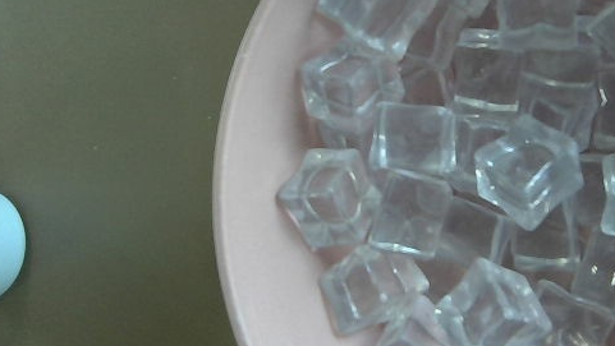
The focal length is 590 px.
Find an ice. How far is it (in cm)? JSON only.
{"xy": [331, 197], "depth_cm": 18.2}
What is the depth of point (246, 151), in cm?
16.6
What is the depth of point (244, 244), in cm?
15.9
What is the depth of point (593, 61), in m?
0.175
